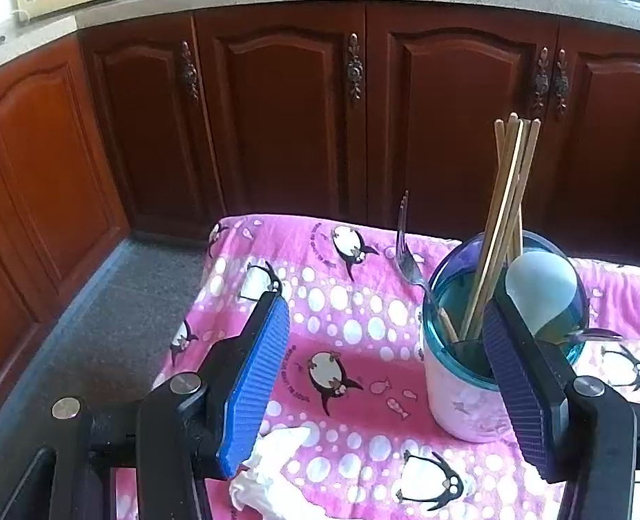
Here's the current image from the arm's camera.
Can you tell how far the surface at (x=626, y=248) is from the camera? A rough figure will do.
96 centimetres

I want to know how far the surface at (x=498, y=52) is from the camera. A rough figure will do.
73 centimetres

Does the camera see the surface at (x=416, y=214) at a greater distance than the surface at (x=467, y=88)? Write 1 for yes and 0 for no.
1

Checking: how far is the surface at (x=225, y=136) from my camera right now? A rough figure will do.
103 centimetres

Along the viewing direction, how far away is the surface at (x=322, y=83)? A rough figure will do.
88 centimetres

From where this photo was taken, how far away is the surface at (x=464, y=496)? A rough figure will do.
29 centimetres

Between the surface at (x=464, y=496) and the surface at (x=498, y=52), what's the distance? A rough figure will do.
80 centimetres

